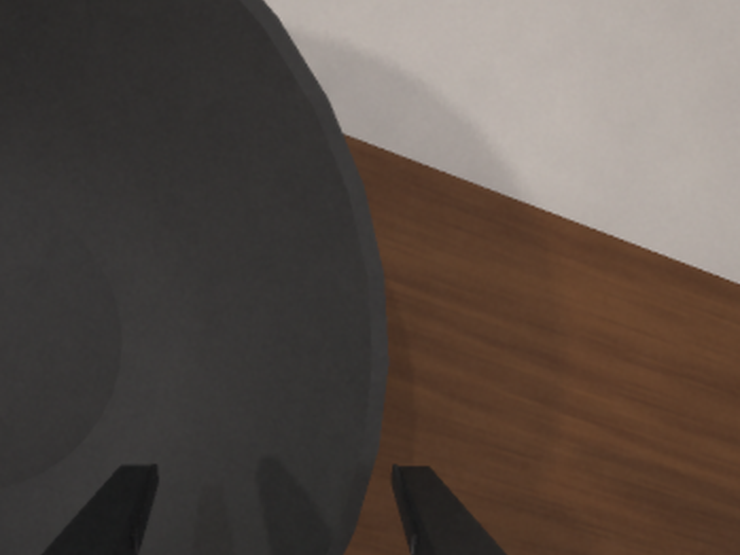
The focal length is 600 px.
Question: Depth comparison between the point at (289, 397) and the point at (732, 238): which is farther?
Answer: The point at (732, 238) is the farther one.

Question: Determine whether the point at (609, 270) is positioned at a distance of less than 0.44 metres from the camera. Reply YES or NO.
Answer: YES.

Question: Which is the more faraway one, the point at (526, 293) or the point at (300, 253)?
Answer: That's the point at (526, 293).

